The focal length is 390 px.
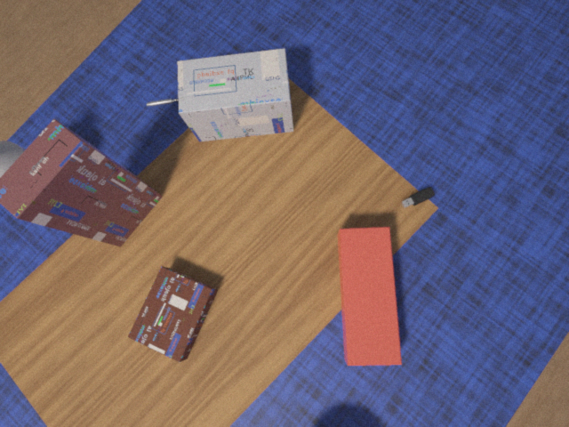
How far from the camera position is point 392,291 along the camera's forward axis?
1.380 feet

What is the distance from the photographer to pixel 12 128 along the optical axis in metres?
1.558

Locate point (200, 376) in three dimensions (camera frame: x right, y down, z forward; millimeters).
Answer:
(-99, 191, 457)

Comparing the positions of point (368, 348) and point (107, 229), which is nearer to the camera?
point (368, 348)

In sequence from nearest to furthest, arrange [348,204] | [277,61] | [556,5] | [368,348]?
[368,348]
[277,61]
[348,204]
[556,5]

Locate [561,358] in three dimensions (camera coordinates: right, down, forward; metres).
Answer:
(0.880, 0.462, 1.238)

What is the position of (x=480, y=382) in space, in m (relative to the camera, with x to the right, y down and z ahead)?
(0.219, 0.188, 0.435)

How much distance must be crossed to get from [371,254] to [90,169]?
297 mm

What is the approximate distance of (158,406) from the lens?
0.453 meters

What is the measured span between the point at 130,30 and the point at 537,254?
621mm

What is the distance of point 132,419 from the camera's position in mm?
452

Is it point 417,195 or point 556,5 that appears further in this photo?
point 556,5

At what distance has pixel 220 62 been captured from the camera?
0.451 m

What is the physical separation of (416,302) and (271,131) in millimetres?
277

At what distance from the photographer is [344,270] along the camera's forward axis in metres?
0.429

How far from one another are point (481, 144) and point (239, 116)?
306 mm

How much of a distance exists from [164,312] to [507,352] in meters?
0.392

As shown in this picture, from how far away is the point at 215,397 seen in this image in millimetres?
451

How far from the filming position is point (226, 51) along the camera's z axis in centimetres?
54.9

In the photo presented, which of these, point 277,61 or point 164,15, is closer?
point 277,61

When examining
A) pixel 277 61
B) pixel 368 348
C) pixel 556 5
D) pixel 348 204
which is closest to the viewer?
pixel 368 348

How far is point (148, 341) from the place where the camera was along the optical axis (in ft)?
1.451

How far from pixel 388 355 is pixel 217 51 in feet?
1.484
